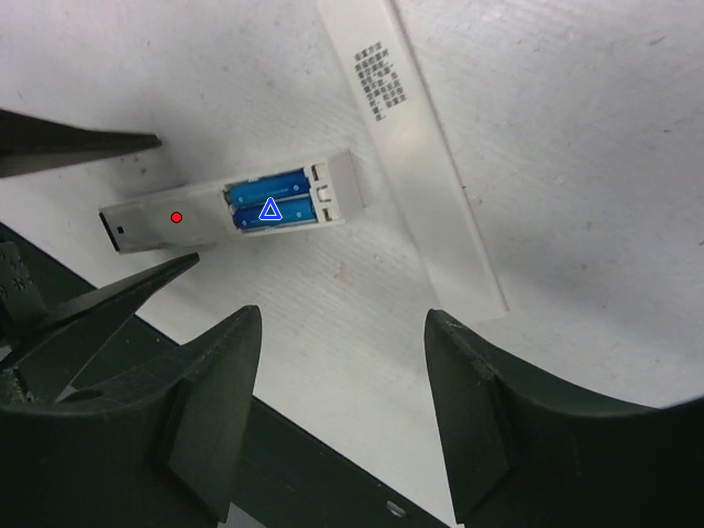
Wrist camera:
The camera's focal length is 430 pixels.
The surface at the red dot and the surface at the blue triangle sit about 58 millimeters from each other.
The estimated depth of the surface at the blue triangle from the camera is 195 millimeters.
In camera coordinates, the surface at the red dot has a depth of 220 millimeters.
